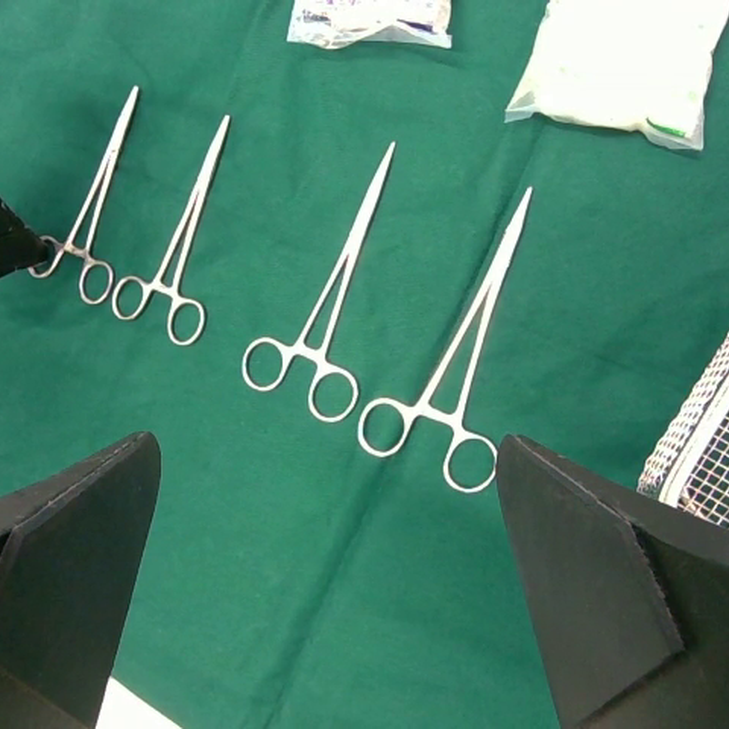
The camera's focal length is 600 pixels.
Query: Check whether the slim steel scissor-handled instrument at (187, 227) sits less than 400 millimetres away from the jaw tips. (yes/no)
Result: yes
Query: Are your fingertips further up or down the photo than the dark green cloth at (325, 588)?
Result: up
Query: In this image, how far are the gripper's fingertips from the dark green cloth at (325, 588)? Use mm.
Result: 210 millimetres
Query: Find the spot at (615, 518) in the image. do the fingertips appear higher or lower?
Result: higher
